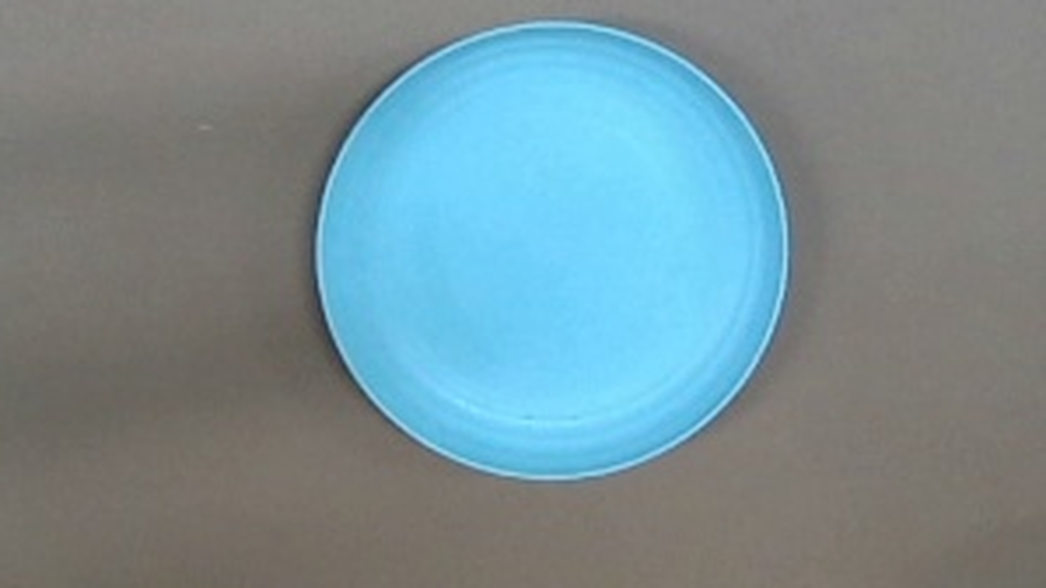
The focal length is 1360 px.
Input: The blue plate — how wide is it in reality? Answer in a sentence.
Output: Width-wise, the blue plate comes in at 20.3 cm.
Input: depth of the blue plate
Answer in a sentence.
Output: From the lens, the blue plate is about 59.3 cm away.
